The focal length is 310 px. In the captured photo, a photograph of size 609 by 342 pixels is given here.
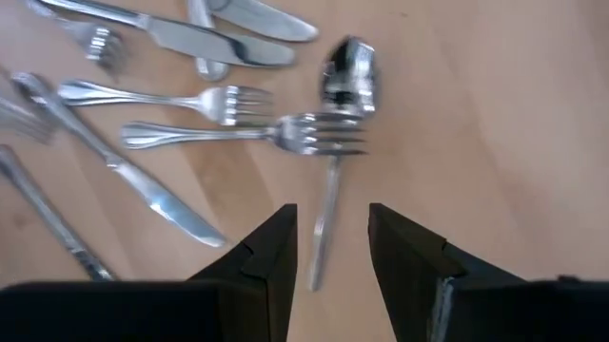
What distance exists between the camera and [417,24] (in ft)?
0.624

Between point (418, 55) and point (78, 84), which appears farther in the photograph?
point (78, 84)

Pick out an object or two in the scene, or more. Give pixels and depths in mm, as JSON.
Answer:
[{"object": "spoon", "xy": [347, 77], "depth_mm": 188}]

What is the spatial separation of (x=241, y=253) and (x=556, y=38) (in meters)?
0.213

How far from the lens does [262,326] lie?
5.7 centimetres

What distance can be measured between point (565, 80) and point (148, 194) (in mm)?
291

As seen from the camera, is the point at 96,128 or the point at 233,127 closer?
the point at 233,127

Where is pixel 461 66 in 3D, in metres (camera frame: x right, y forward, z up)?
(0.096, 0.188, 0.064)

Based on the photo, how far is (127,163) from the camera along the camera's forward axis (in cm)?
24.5

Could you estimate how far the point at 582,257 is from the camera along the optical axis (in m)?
0.188

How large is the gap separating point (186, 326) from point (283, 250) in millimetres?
40

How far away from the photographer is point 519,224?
19.3 cm

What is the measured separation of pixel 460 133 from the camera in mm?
193

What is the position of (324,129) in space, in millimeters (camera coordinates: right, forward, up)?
(14, 210, 28)

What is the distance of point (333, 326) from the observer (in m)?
0.228

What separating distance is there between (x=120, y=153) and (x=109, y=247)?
82 mm

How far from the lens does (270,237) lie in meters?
0.079
